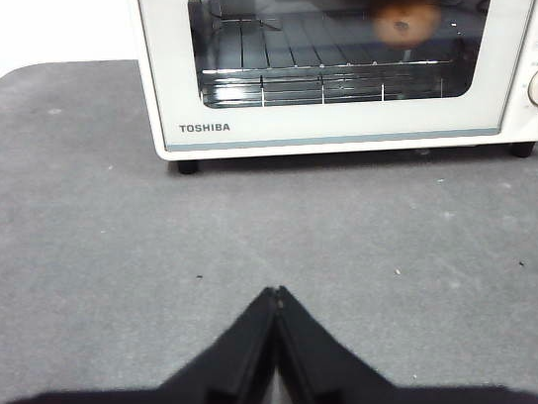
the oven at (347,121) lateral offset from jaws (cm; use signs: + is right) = +6
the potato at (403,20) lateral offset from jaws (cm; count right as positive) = +10
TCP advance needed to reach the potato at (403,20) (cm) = 26
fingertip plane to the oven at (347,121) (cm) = 27
